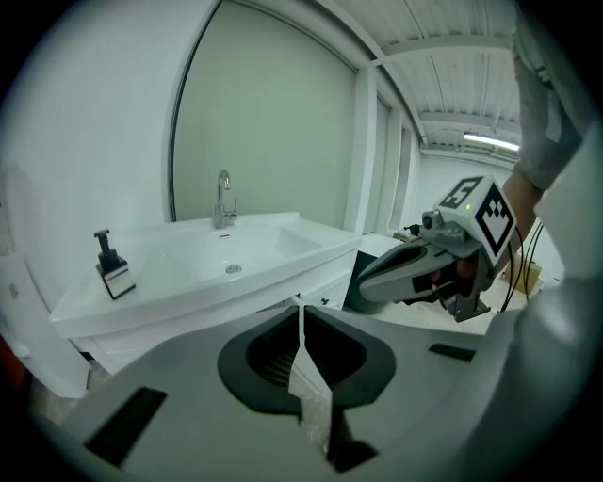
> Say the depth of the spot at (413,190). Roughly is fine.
2.83 m.
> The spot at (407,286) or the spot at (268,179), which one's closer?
The spot at (407,286).
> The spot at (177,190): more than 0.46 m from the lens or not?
Yes.
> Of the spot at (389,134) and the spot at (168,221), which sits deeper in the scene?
The spot at (389,134).
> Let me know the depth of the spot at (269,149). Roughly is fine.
0.84 m.
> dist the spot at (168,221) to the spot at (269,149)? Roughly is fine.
0.75 m.
